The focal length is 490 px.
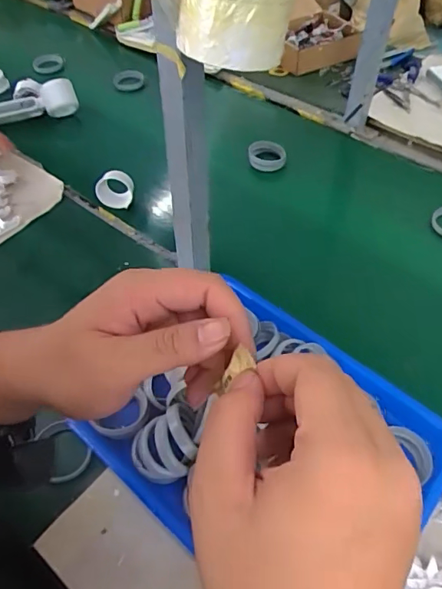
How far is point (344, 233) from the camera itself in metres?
0.751

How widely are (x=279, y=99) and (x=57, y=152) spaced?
46.4 cm

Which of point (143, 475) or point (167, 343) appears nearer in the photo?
point (167, 343)

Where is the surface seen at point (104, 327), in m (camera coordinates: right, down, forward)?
(-0.061, 0.017, 0.256)

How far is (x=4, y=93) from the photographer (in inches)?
40.04

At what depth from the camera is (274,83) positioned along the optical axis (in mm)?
1018

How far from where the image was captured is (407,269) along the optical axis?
709 millimetres

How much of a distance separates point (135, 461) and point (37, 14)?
1457 mm

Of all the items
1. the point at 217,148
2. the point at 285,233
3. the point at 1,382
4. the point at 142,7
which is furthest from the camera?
the point at 142,7

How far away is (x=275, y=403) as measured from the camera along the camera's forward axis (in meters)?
0.243

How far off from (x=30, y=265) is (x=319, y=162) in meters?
0.492

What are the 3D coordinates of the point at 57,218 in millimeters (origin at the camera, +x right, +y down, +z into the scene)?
(-251, -117, 745)

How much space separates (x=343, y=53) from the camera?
1.022 metres

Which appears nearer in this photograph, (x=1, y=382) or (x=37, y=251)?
(x=1, y=382)

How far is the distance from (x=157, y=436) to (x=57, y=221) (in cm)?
40.9

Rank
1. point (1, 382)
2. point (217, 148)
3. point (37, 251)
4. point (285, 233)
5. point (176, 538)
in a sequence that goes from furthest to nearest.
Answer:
point (217, 148), point (285, 233), point (37, 251), point (176, 538), point (1, 382)

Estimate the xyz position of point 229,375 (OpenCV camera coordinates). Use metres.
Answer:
(0.004, 0.041, 0.254)

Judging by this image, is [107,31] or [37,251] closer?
[37,251]

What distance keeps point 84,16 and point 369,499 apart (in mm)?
1420

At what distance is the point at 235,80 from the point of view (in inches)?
39.36

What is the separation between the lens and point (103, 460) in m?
0.491

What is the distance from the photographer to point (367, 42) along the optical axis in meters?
0.736

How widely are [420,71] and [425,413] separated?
811 mm
